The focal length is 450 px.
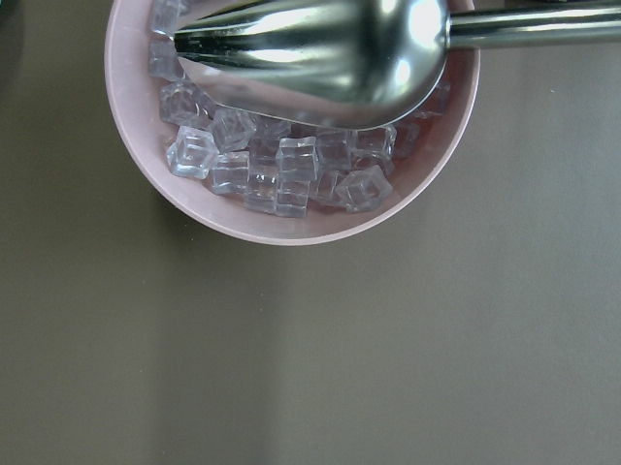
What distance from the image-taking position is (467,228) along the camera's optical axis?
33.2cm

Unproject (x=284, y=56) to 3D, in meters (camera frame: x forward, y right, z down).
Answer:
(0.233, -0.014, -0.091)

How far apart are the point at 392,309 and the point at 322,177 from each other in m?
0.121

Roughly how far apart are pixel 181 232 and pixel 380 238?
0.491 ft

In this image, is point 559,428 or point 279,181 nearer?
point 279,181

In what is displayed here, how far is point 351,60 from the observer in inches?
8.80

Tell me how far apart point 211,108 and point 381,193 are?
11.8 centimetres

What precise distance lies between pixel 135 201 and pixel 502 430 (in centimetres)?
32.5

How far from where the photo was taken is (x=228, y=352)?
1.116 feet

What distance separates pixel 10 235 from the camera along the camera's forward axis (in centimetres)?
34.3

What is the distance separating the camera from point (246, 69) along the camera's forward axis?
243 millimetres

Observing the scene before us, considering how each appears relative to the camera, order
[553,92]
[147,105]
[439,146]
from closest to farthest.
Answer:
[439,146] → [147,105] → [553,92]

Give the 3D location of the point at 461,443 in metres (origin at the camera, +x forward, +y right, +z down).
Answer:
(0.336, 0.112, 0.159)

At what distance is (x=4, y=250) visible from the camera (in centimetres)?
34.4

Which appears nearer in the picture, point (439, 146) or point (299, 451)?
point (439, 146)

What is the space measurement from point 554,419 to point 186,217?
1.031 feet

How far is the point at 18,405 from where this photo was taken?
34.6 cm

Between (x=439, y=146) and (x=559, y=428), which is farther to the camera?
(x=559, y=428)

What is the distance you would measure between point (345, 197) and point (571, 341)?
208 mm

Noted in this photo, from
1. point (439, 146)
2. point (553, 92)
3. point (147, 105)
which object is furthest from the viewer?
point (553, 92)

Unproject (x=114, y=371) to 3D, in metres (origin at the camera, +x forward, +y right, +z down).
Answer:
(0.343, -0.151, 0.108)

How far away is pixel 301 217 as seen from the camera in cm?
29.0

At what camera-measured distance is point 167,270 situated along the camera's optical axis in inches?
13.38
